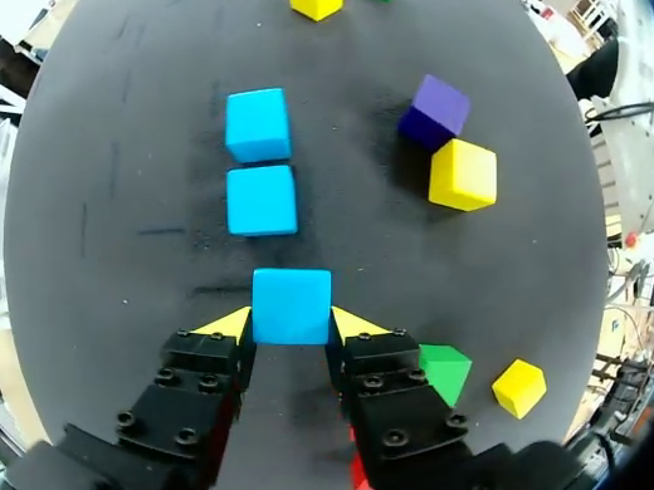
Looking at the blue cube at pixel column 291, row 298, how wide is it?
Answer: 2.9 centimetres
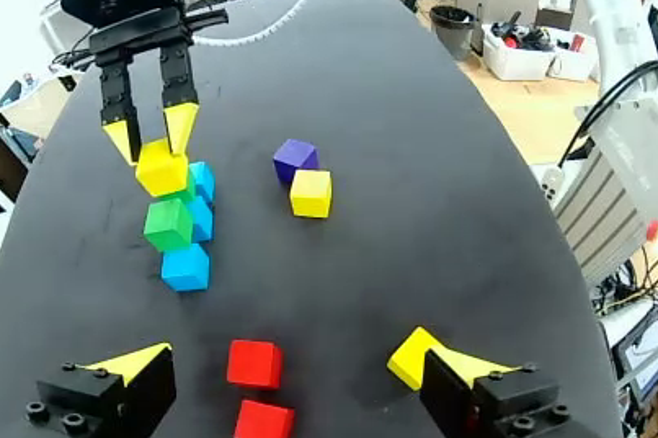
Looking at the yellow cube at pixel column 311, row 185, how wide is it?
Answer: 3.4 centimetres
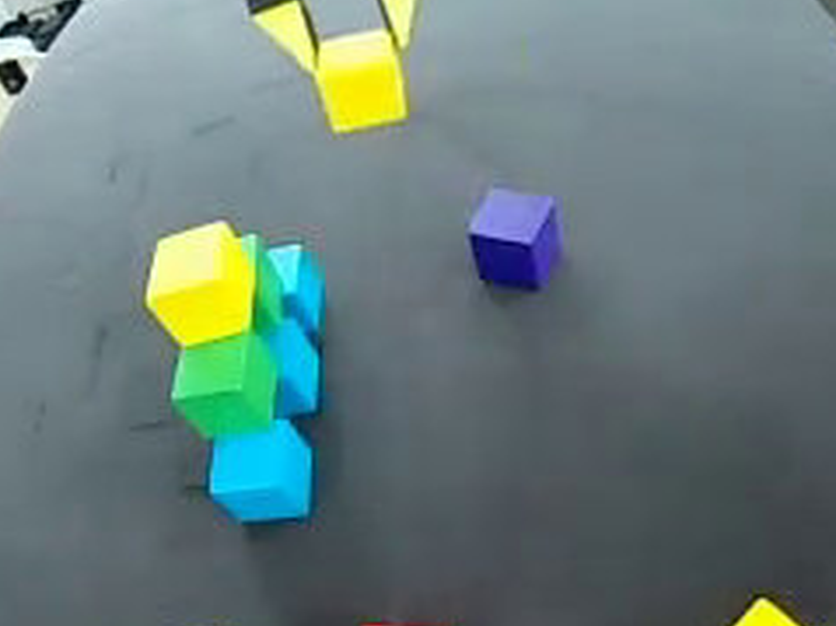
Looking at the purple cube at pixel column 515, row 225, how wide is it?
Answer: 3.8 centimetres
